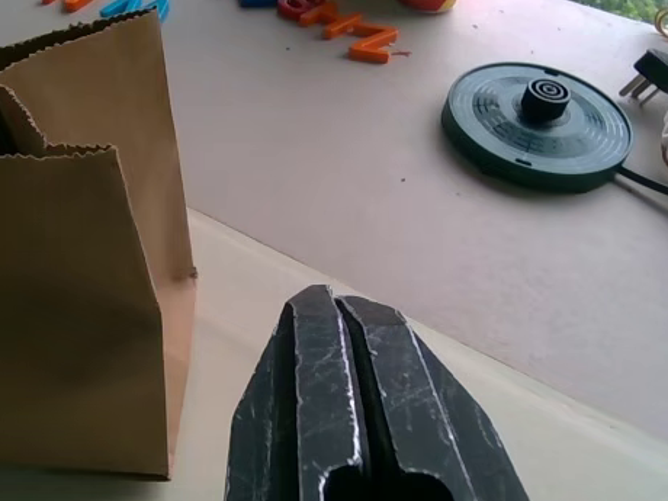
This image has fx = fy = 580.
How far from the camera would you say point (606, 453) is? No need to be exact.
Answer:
9 in
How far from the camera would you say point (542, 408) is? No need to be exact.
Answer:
9 in
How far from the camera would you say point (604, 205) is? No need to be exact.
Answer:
12 in
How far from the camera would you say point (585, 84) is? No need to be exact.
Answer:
14 in
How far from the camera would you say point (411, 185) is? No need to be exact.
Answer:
12 in
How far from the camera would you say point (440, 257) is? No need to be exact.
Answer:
11 in
